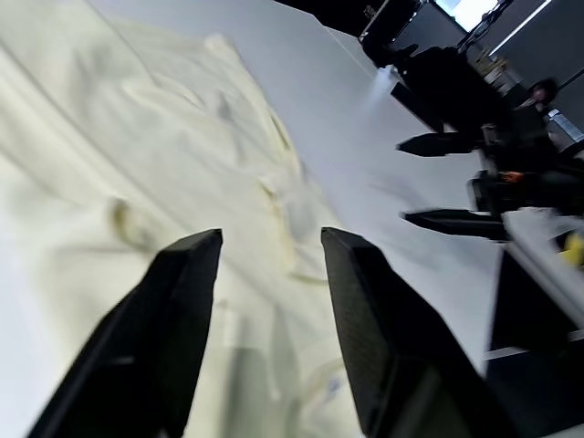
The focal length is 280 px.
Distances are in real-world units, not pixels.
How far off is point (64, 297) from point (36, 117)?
0.461 ft

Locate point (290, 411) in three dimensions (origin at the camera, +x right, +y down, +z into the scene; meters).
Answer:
(-0.001, 0.105, 0.161)

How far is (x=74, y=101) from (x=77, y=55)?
0.230 feet

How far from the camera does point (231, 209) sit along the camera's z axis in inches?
9.08

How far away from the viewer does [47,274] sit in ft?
0.481

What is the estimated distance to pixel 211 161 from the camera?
9.95 inches

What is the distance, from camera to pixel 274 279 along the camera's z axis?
21.0cm

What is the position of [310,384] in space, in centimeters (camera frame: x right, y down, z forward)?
(1.2, 9.8, 17.7)

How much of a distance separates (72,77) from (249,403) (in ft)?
0.946

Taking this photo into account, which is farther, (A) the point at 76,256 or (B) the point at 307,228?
(B) the point at 307,228

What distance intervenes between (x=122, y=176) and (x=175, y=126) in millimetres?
83

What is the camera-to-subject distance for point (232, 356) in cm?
16.4

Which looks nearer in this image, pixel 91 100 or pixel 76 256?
pixel 76 256

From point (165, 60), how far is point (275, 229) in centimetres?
23.9

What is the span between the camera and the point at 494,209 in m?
0.259

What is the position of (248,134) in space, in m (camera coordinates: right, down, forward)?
(-0.048, -0.107, 0.305)

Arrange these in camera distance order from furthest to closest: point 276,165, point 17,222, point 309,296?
point 276,165 > point 309,296 > point 17,222

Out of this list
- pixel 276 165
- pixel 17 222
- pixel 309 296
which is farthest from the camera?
pixel 276 165

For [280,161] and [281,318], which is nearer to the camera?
[281,318]

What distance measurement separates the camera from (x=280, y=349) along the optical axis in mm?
180

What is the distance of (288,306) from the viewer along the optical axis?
203mm

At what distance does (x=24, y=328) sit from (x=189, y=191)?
0.423 feet

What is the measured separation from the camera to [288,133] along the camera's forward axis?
34.9 centimetres
